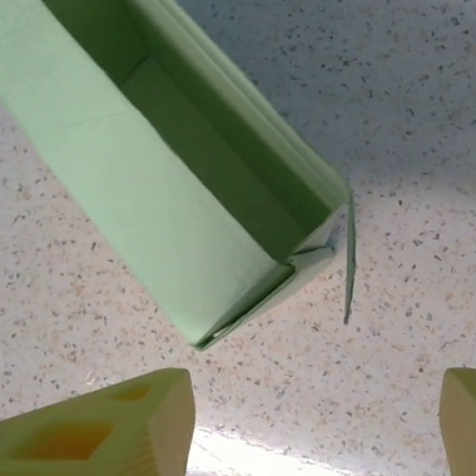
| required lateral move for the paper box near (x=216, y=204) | left |
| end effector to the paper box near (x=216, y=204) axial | 0.060 m |
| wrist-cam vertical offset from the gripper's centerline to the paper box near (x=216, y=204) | up by 0.011 m |
